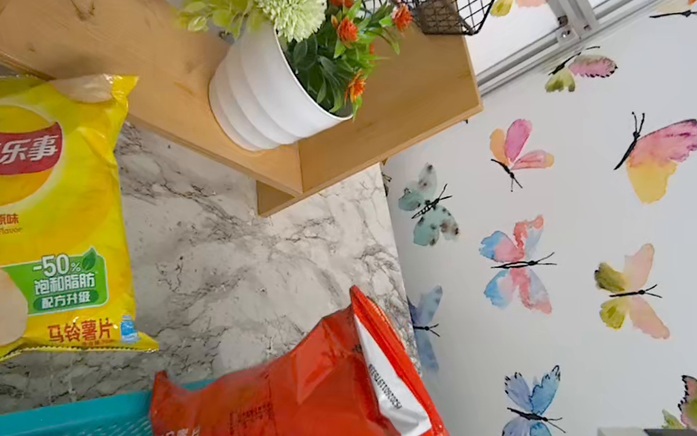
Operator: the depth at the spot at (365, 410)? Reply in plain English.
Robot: 24.4 cm from the camera.
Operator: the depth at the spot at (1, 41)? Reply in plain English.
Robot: 37.5 cm from the camera.
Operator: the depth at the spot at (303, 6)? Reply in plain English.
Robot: 44.6 cm from the camera.
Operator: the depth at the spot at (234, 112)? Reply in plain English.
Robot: 51.3 cm from the camera.
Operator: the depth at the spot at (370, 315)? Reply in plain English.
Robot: 25.3 cm from the camera.
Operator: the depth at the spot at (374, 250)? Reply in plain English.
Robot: 86.8 cm from the camera.
